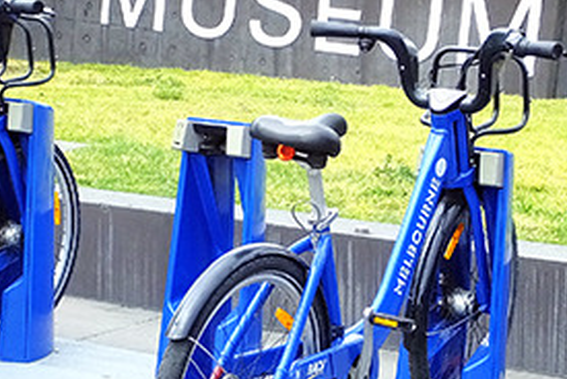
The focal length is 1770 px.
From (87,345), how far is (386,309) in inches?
82.6

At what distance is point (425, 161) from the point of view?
210 inches

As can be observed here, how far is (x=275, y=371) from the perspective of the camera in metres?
4.77

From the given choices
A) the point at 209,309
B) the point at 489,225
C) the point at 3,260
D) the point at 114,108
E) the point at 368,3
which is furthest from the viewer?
the point at 368,3

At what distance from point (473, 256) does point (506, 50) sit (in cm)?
68

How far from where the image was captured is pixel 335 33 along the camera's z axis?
5.55 meters

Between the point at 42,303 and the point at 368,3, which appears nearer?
the point at 42,303

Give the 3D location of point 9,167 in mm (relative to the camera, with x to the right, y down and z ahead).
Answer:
(-1028, -82, 6604)

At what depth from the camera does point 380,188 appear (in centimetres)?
994

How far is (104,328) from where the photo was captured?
294 inches

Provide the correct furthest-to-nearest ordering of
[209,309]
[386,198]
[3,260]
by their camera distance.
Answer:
[386,198] > [3,260] > [209,309]

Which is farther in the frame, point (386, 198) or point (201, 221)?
point (386, 198)

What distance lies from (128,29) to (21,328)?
1190 cm

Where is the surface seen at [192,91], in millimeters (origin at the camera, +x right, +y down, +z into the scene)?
(-812, -877, 15858)

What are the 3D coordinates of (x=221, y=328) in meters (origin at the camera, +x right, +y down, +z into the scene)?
(-0.16, 0.37, 4.72)

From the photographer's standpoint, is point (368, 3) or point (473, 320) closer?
point (473, 320)

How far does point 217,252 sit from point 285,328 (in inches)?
35.9

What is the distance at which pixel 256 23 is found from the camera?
17.8 metres

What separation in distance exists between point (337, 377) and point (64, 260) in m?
2.57

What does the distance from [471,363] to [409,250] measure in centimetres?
58

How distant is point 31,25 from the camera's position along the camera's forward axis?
1788 centimetres

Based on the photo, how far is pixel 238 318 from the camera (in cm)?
473

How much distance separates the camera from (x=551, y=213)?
9.37 m
